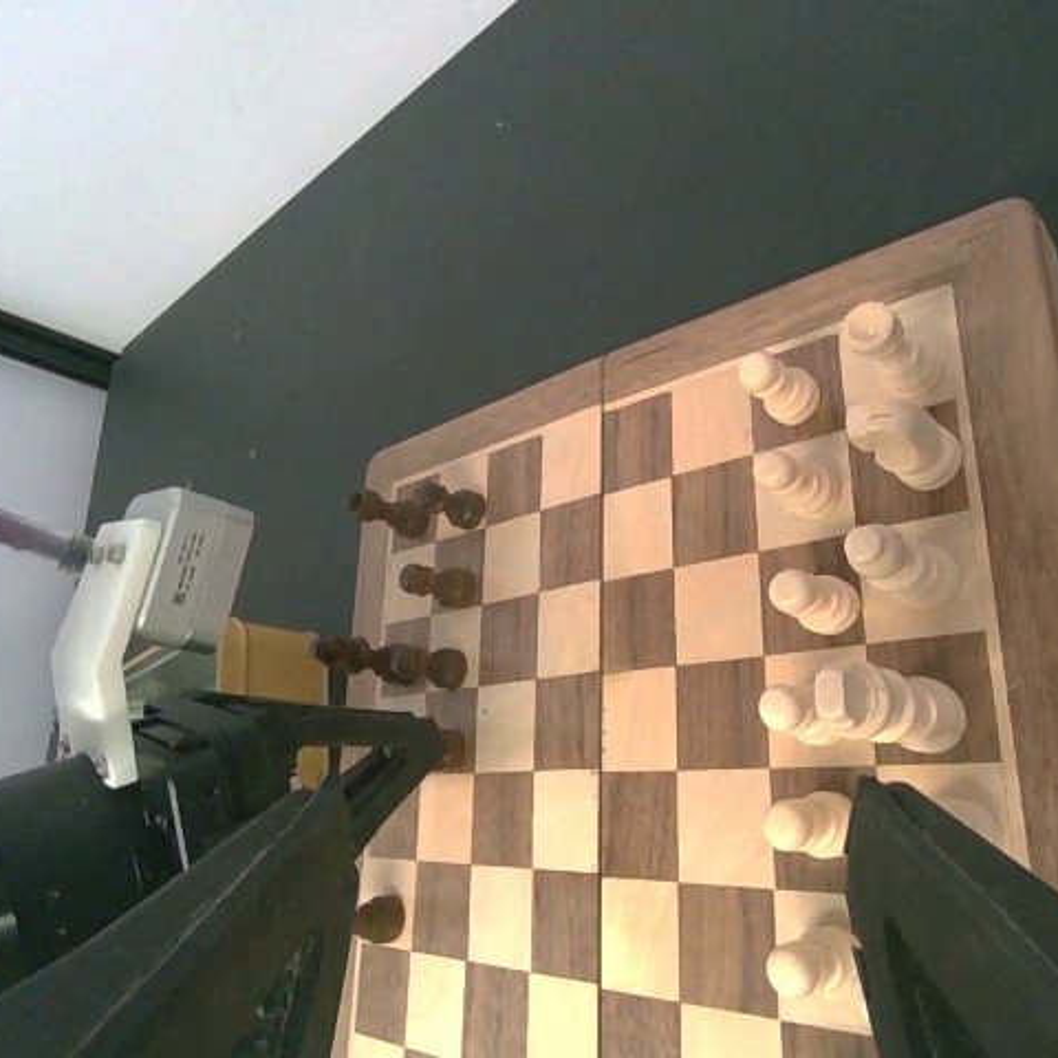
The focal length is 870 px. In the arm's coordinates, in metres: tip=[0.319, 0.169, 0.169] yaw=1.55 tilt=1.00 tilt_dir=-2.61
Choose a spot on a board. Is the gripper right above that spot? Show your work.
Board: at (591, 882)
Where the gripper would land: (1014, 837)
Error right in the picture ~ -0.116 m
Error up in the picture ~ -0.012 m
Picture right, in the arm's axes = (cos(yaw), sin(yaw)) = (cos(1.55), sin(1.55)) = (0.021, 1.000)
Picture up, in the arm's axes = (-sin(yaw), cos(yaw)) = (-1.000, 0.021)
Move = error right * picture right + error up * picture up = -0.116 * (0.021, 1.000) + (-0.012) * (-1.000, 0.021) = (0.010, -0.116) m
Goal = tip + move = (0.319, 0.169) + (0.010, -0.116) = (0.329, 0.053) m
Length of the move = sqrt(0.010**2 + (-0.116)**2) = 0.116 m
Lined up (within 0.02 m)? 0.116 >= 0.02, so no
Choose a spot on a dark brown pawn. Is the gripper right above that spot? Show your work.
Dark brown pawn: at (448, 585)
Where the gripper would land: (1014, 837)
Error right in the picture ~ -0.179 m
Error up in the picture ~ 0.091 m
Picture right, in the arm's axes = (cos(yaw), sin(yaw)) = (cos(1.55), sin(1.55)) = (0.021, 1.000)
Picture up, in the arm's axes = (-sin(yaw), cos(yaw)) = (-1.000, 0.021)
Move = error right * picture right + error up * picture up = -0.179 * (0.021, 1.000) + 0.091 * (-1.000, 0.021) = (-0.095, -0.177) m
Goal = tip + move = (0.319, 0.169) + (-0.095, -0.177) = (0.224, -0.008) m
Length of the move = sqrt((-0.095)**2 + (-0.177)**2) = 0.201 m
Lined up (within 0.02 m)? 0.201 >= 0.02, so no
